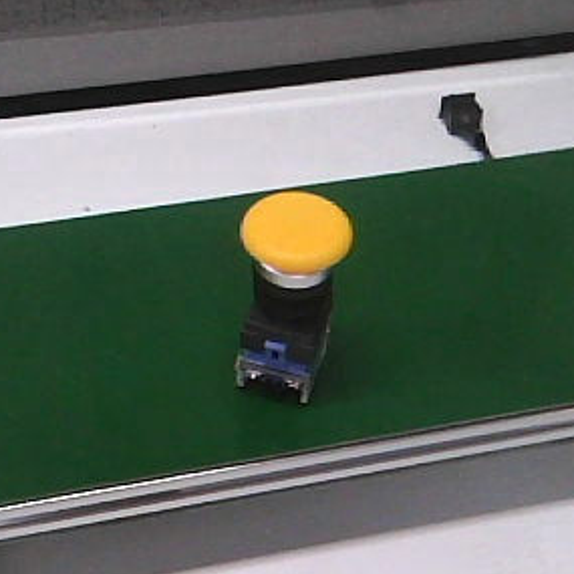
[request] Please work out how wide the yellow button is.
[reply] around 0.037 m
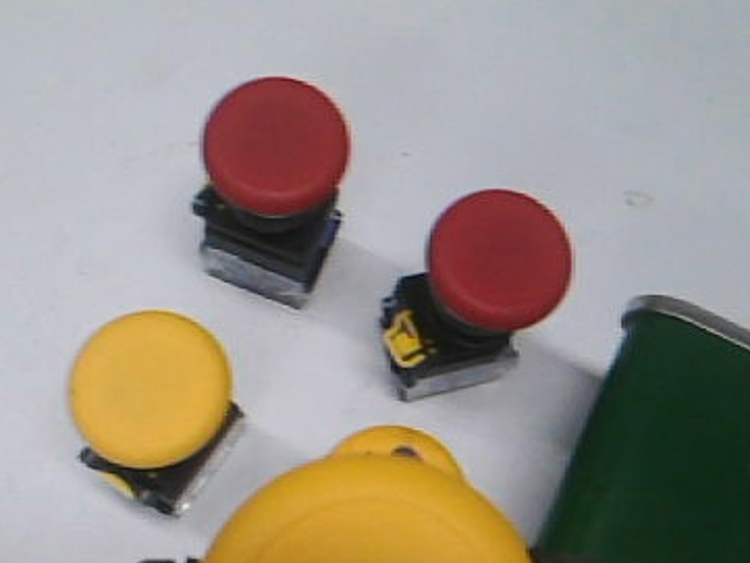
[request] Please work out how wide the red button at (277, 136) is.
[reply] around 0.037 m
